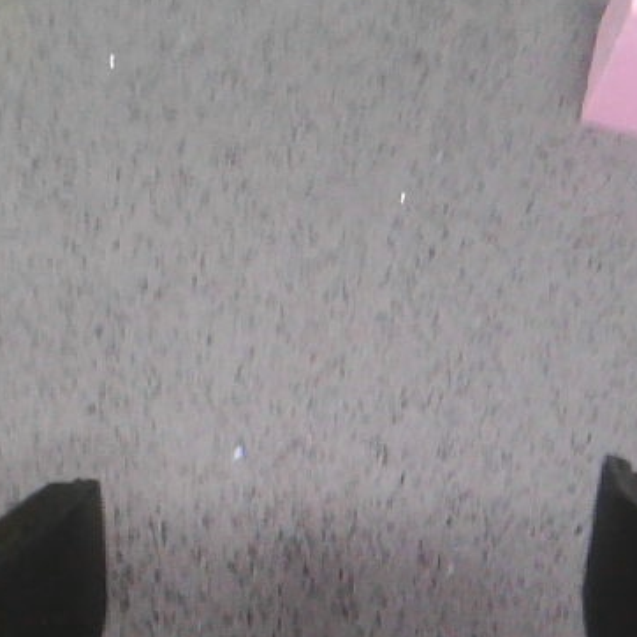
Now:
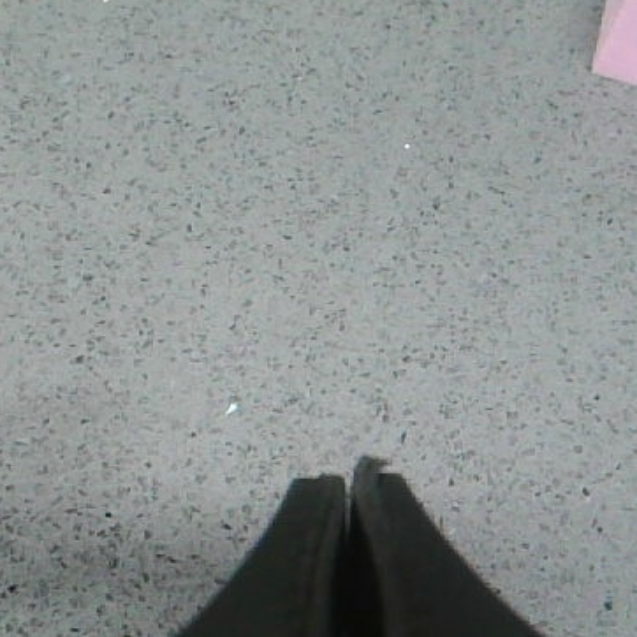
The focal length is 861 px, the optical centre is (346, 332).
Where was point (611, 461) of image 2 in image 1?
hidden
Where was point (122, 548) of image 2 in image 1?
[133, 590]
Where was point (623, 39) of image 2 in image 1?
[609, 90]
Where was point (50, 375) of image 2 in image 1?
[63, 425]
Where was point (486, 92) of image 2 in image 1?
[478, 142]
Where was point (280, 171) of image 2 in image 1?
[282, 223]
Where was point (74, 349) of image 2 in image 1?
[86, 399]
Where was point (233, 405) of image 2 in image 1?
[238, 451]
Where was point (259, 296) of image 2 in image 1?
[262, 345]
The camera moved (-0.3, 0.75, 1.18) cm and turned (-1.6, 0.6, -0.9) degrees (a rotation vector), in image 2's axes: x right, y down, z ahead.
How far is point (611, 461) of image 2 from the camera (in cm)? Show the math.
Match in image 1: hidden, so can't triangulate
Depth ~ 26.8 cm
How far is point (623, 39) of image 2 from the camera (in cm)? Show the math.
Match in image 1: (609, 90)
Lens distortion: small
With the camera's turn undone = (609, 90) rotated by (1.6, -0.6, 0.9) degrees = (605, 69)
Disparity in y = 69 - 39 = 30 px
Pixels from centre = 69 - 332 = -263 px
Depth = (focal length * move down - pixels from centre * move ahead) / disparity = (861 * 0.75 - (-263) * 1.18) / 30 = (645.75 - (-310.34)) / 30 = 956.09 / 30 = 31.9 cm
